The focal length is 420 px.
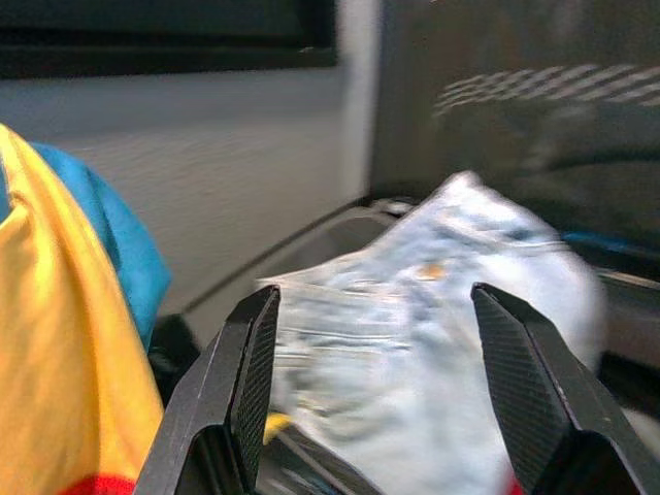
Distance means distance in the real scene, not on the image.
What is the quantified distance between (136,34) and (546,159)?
419 millimetres

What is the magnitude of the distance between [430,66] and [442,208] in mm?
170

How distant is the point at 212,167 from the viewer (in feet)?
1.663

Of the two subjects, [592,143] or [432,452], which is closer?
[432,452]

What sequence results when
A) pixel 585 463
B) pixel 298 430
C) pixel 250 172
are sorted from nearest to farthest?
pixel 585 463, pixel 298 430, pixel 250 172

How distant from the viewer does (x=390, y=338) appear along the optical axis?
1.157 ft

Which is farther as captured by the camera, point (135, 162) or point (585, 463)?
point (135, 162)

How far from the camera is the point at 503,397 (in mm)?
93

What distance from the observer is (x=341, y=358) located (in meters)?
0.346

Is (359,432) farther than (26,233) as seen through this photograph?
Yes

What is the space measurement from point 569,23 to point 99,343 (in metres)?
0.399

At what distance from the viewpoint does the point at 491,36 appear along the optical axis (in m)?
0.377

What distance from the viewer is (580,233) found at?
1.304 feet

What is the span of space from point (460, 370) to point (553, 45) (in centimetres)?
28.0

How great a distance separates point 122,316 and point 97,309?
1.0 cm

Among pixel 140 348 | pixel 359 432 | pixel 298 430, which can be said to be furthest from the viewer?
pixel 359 432

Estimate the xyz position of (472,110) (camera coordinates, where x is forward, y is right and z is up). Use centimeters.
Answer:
(41.0, 14.0, 12.8)

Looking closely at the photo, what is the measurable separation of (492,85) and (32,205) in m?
0.376

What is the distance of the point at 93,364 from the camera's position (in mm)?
171

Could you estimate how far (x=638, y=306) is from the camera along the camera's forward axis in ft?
1.155

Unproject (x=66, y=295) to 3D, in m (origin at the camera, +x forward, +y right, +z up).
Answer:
(0.164, -0.103, -0.021)

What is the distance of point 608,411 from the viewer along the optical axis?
0.222 feet

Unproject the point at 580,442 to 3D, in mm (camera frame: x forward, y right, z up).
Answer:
(66, 39, -32)
